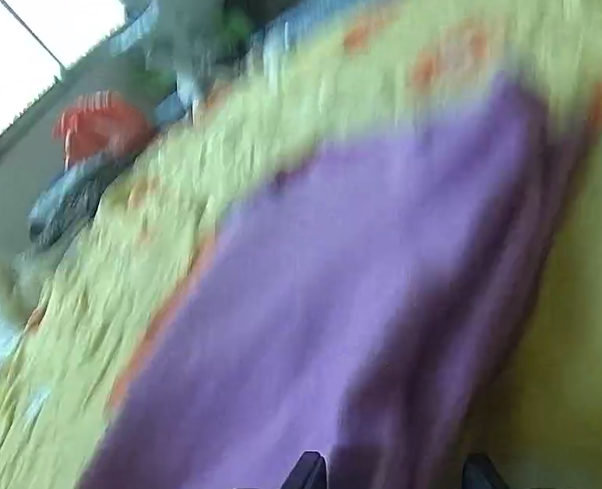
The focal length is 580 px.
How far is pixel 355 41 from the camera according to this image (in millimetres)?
689

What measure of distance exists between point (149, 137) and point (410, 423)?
5.529 feet

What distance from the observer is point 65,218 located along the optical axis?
4.348 feet

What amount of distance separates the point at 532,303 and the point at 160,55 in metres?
2.73

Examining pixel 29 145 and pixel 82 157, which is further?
pixel 29 145

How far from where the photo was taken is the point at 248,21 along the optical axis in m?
2.75

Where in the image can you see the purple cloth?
(338, 292)

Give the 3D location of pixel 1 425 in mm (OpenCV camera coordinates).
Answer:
(-391, 212, 650)

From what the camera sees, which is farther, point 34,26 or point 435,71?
point 34,26

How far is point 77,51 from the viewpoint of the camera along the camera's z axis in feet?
8.54

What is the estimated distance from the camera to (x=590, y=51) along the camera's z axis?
0.965 ft

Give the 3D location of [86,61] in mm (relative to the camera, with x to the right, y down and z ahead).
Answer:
(-1051, -904, 2603)

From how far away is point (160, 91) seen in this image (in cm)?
265.1

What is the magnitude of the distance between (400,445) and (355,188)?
15.8 cm

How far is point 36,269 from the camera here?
101.6cm

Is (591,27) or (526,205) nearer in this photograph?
(526,205)

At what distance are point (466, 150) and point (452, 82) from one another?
0.17 m

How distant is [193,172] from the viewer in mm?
750
